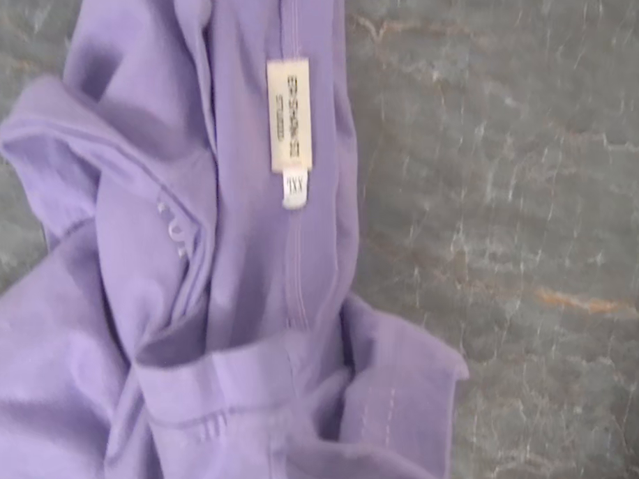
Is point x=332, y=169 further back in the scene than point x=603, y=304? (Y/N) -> N
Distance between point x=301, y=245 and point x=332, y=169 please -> 3.0 centimetres or so.
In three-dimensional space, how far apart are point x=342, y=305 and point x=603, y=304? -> I get 17.4 centimetres.
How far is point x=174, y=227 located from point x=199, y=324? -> 3.4 centimetres
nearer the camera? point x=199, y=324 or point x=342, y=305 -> Pretty sure it's point x=199, y=324.
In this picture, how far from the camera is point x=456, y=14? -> The camera is 24.5 centimetres from point x=456, y=14.
